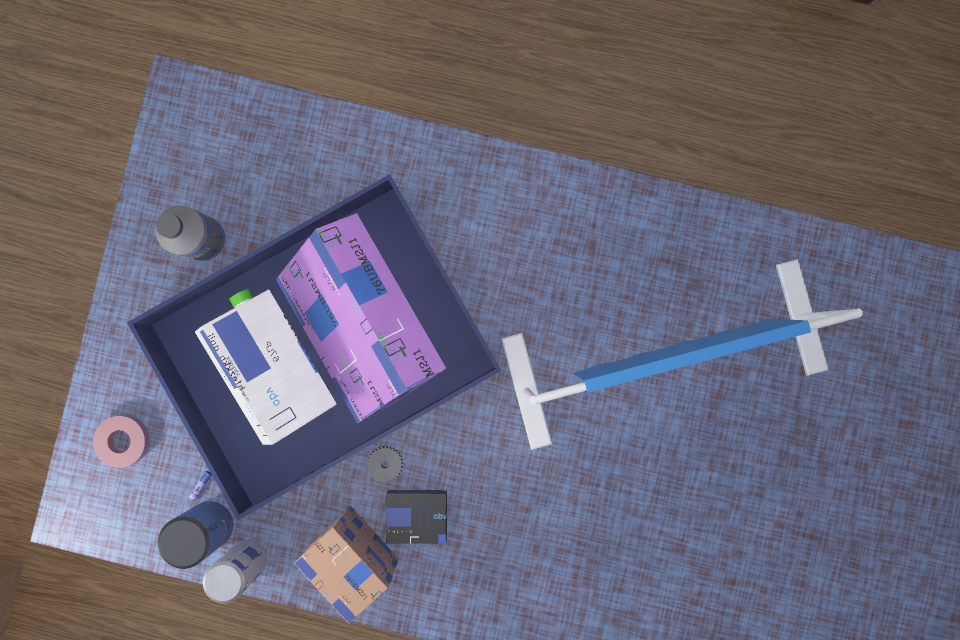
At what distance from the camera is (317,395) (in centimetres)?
119.6

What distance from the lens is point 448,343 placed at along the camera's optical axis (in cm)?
130.4

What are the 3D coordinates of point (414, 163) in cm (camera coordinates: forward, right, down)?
(131.3, -9.2, -22.0)

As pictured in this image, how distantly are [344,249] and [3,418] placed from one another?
59.33 inches

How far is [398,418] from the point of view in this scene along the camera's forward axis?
130.2 centimetres

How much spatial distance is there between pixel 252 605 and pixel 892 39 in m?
2.06

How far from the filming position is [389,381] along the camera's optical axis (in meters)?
1.14

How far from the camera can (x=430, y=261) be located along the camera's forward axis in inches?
51.45

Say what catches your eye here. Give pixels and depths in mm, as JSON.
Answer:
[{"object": "can", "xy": [235, 571], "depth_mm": 1167}]

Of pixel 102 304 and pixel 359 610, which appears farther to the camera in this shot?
pixel 102 304

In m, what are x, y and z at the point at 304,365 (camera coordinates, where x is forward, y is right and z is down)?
(1.193, -0.225, 0.058)

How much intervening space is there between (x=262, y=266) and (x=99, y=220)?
113.7cm

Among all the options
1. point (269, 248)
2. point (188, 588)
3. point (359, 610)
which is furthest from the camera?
point (188, 588)

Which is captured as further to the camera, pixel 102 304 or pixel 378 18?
pixel 378 18

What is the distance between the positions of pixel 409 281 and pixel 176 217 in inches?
12.70

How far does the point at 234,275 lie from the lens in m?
1.29

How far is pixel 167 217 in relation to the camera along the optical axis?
116.5 cm

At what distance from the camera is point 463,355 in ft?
4.28
